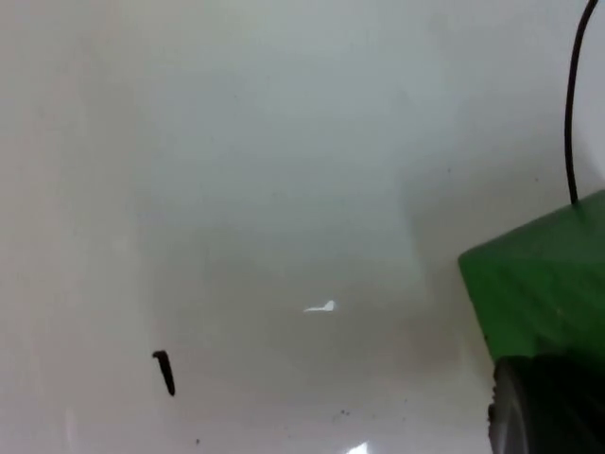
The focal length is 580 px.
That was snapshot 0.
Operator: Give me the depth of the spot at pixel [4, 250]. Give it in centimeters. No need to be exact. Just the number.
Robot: 12
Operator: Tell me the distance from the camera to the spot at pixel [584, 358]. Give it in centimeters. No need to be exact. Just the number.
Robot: 10
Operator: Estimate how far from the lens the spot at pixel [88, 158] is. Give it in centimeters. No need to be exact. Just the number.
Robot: 13
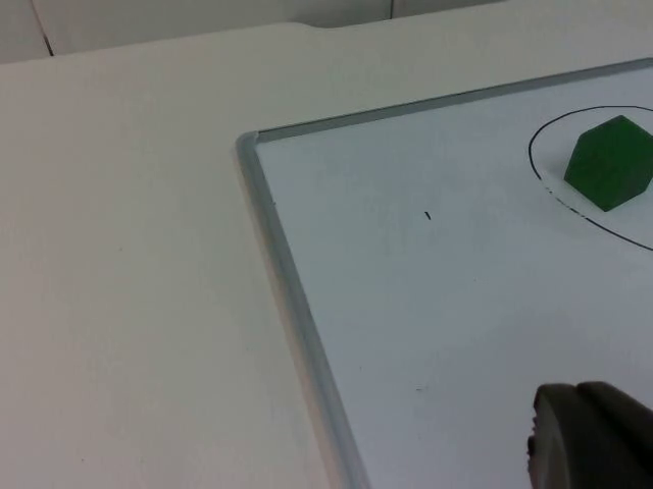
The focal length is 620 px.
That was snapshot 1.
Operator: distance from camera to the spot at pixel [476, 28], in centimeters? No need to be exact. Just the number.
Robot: 74
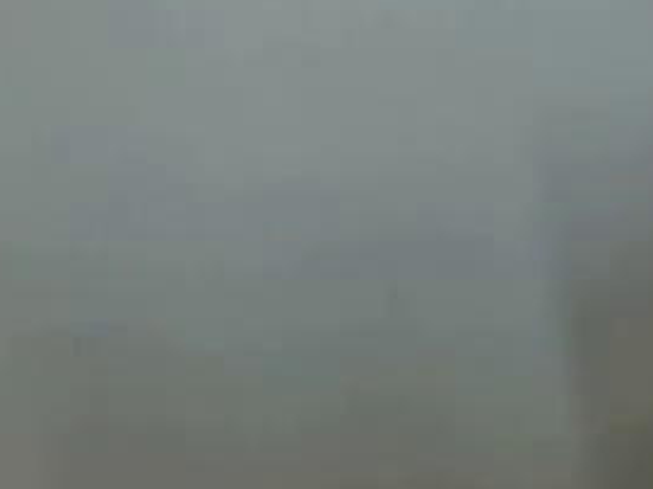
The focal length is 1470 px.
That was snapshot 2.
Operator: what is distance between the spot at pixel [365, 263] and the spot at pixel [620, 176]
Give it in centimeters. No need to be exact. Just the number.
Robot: 3
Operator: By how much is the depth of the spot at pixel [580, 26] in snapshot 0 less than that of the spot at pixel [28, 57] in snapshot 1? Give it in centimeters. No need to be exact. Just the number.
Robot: 53
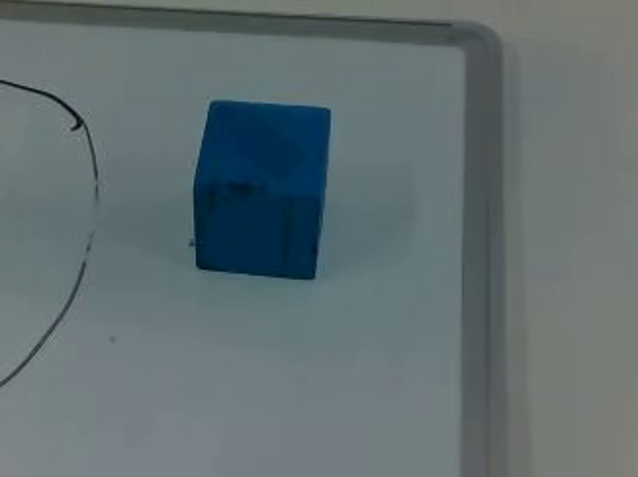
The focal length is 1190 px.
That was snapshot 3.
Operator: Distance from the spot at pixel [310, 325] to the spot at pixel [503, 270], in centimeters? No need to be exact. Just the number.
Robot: 8
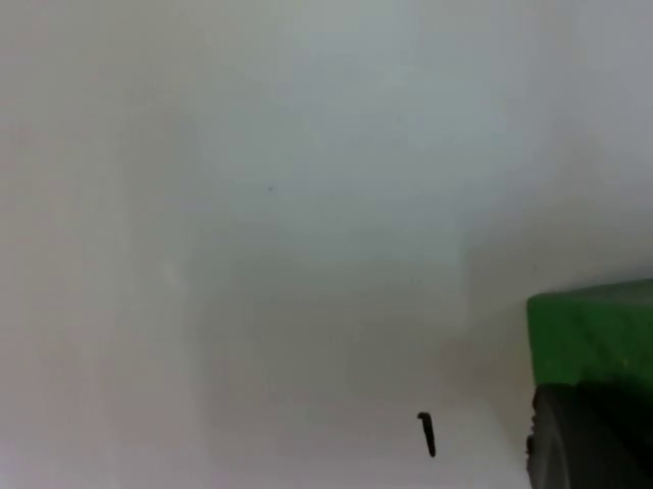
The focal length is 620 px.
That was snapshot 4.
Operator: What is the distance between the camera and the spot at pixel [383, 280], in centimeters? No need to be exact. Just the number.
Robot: 15
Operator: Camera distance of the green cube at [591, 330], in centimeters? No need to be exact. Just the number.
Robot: 12
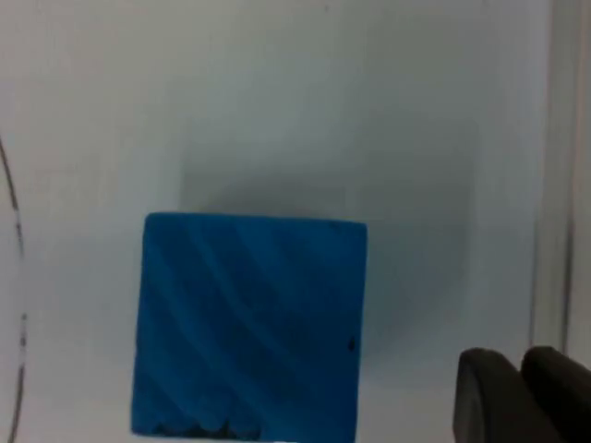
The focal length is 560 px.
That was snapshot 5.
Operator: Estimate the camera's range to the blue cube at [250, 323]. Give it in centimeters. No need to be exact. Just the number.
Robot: 12
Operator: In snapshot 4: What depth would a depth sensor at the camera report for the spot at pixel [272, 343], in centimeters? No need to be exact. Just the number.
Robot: 14
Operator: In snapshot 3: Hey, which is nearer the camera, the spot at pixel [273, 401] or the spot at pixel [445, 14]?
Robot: spot at pixel [273, 401]
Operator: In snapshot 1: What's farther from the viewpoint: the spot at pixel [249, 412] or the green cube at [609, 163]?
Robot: green cube at [609, 163]
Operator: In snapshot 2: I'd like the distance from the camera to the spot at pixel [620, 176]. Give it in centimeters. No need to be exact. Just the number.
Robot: 15
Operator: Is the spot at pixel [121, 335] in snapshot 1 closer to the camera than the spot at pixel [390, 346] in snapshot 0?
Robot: no
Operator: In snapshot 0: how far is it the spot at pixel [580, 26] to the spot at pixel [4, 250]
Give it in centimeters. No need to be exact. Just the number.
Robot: 16
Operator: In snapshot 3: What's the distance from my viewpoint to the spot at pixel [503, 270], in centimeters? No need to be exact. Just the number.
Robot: 49
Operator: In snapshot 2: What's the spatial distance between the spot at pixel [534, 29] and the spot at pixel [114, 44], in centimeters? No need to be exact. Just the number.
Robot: 4
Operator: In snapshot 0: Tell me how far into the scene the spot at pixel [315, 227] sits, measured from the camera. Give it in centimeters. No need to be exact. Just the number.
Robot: 14
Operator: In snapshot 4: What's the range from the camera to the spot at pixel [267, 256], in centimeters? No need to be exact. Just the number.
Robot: 14
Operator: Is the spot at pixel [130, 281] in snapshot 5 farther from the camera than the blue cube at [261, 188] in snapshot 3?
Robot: no
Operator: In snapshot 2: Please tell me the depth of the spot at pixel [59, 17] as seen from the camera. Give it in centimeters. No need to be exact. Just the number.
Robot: 14
